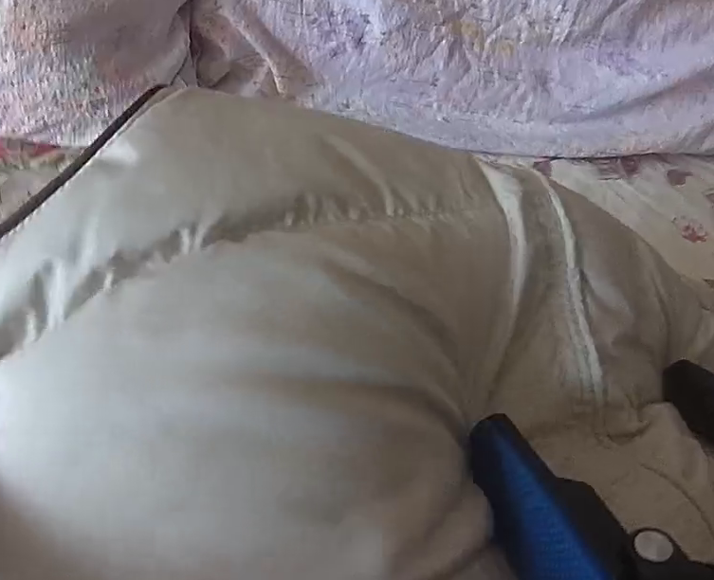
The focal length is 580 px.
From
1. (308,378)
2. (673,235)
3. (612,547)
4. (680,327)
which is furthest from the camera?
(673,235)

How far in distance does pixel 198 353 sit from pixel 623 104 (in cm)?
36.3

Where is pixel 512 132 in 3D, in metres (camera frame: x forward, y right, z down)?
(0.347, 0.101, -0.096)

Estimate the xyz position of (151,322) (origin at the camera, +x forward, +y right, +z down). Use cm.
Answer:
(9.9, -3.7, 0.6)

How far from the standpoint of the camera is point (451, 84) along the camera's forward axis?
1.076 feet

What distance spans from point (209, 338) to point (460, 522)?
57 mm

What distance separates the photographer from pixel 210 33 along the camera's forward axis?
28.8 centimetres

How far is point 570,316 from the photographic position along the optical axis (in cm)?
13.9

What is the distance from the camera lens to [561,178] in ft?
1.12

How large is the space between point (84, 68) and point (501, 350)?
231 millimetres

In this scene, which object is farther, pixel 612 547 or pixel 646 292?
pixel 646 292

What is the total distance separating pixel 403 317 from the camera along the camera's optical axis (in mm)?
114

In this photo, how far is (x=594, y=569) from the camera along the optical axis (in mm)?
75

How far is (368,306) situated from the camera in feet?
0.36

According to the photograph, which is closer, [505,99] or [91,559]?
[91,559]

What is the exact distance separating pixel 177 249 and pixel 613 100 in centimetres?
34.5

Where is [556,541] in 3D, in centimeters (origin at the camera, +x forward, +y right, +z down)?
(8.6, 3.5, 4.1)

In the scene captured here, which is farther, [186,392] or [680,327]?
[680,327]

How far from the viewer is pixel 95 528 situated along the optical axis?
8.3cm

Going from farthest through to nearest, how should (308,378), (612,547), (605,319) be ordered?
(605,319), (308,378), (612,547)

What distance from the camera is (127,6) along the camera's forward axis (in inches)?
9.68

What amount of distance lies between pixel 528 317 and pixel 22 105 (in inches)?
9.88

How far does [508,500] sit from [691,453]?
72 mm
